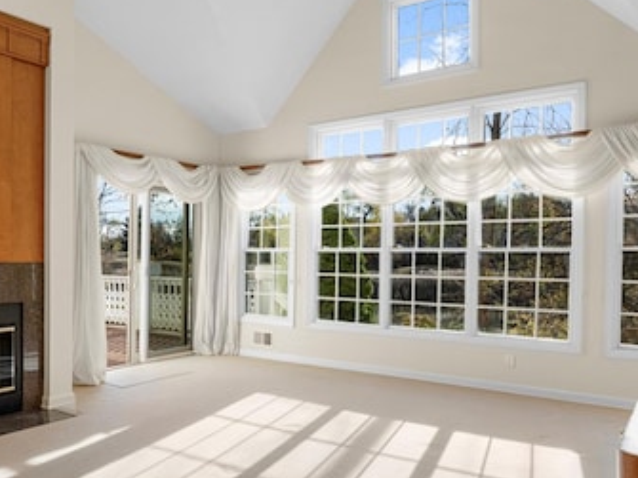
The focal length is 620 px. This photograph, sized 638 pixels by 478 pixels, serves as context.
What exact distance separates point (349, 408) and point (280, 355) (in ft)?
7.12

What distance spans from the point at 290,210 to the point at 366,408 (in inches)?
110

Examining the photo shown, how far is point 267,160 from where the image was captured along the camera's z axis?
7.06 m

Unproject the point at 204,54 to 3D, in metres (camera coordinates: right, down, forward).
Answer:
(-1.14, -1.82, 6.06)

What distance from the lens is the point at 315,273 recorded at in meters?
6.79

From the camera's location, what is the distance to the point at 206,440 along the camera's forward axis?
3854 mm

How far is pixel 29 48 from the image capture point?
4.31 m

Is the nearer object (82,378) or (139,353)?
(82,378)

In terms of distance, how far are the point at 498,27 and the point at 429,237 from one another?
1955 mm

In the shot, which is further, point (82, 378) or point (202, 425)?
point (82, 378)

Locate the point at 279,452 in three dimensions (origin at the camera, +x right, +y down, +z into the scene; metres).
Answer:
(-0.25, 1.29, 3.72)

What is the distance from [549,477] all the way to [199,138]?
5112 millimetres

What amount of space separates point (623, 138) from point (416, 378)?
106 inches

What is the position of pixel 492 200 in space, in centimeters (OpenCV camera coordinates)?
(153, -34, 590)

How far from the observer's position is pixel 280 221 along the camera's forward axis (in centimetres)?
711

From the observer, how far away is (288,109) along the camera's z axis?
22.8ft

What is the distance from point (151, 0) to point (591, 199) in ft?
13.6

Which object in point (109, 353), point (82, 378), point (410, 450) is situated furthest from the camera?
point (109, 353)

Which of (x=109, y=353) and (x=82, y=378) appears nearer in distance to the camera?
(x=82, y=378)

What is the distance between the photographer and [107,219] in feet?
19.9

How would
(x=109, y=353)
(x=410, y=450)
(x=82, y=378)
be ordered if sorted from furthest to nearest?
(x=109, y=353), (x=82, y=378), (x=410, y=450)

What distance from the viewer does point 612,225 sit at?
540 cm

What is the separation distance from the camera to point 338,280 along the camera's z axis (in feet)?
22.0
